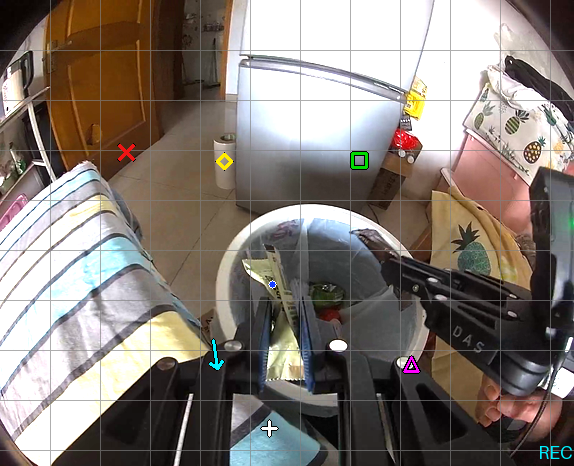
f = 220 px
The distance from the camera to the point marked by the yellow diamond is 35.1 in.
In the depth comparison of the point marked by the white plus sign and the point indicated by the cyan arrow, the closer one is the point indicated by the cyan arrow.
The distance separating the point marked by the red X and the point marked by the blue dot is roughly 58.4 in.
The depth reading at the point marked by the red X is 40.9 in.
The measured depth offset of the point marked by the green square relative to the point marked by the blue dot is 18.9 in.
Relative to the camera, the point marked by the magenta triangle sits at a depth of 2.4 in.
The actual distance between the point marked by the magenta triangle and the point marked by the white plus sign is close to 3.8 in.
